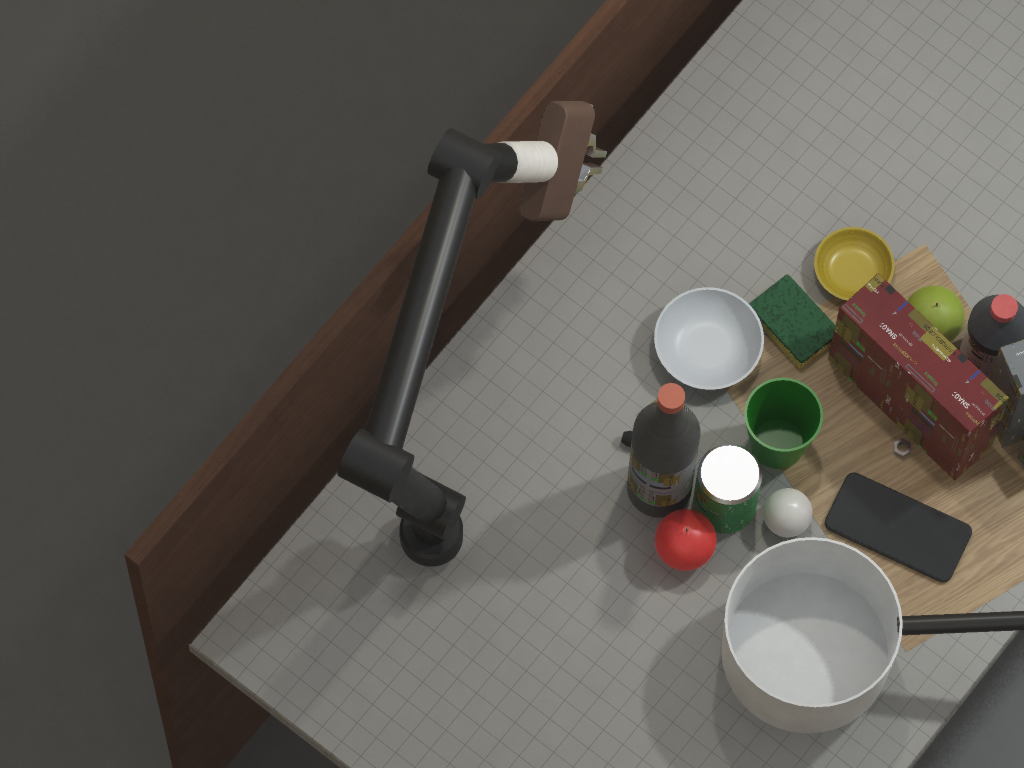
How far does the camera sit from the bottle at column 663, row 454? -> 15.8 feet
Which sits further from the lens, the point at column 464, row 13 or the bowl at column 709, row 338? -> the point at column 464, row 13
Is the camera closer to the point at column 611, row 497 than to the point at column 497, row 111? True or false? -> true
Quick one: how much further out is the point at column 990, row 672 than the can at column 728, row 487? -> 2.9 feet
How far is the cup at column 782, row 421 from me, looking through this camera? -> 16.5 feet
